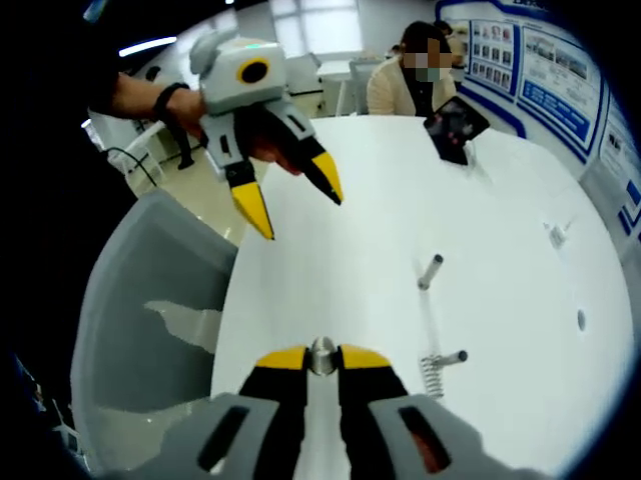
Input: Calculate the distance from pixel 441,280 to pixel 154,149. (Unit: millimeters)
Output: 4107
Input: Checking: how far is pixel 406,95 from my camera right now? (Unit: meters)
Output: 0.614
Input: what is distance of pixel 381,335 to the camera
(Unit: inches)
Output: 8.0
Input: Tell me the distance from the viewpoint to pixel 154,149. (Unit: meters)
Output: 2.420
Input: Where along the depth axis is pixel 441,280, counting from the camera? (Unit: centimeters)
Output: 22.9
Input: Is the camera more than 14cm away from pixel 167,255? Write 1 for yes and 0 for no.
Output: 1
